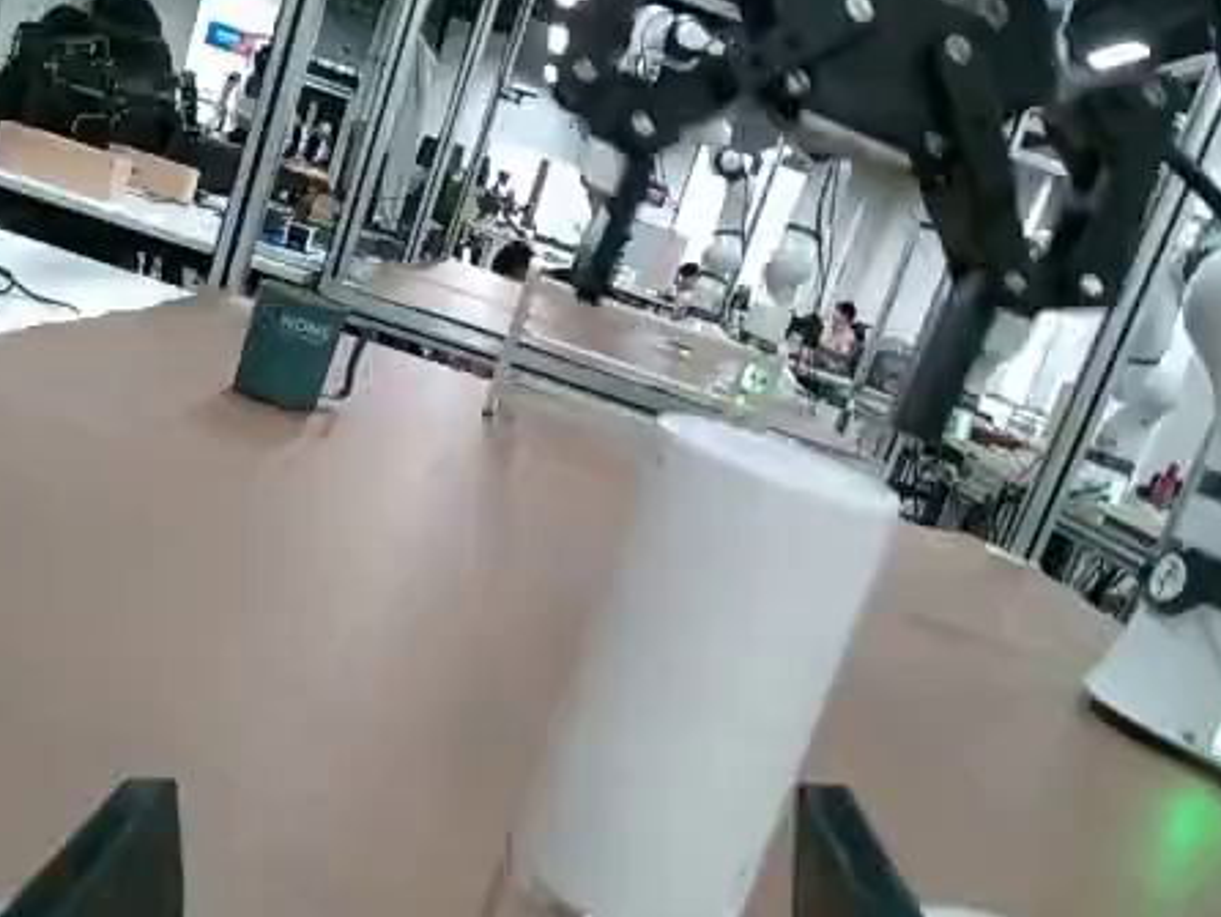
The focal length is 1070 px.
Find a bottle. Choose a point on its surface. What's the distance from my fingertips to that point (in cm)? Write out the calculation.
Where the fingertips would meet: pixel (496, 797), depth: about 15.6 cm
Bottle: pixel (756, 540), depth: about 23.7 cm
Forward = object depth - fingertip depth = 23.7 - 15.6 = 8.1 cm
Right of the fingertips: about 5.4 cm
Down from the fingertips: about -3.1 cm
Straight-line distance = sqrt(forward^2 + right^2 + down^2) = sqrt(8.1^2 + 5.4^2 + (-3.1)^2) = 10.2 cm
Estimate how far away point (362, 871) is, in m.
0.349
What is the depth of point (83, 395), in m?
0.777
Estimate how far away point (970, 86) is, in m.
0.337
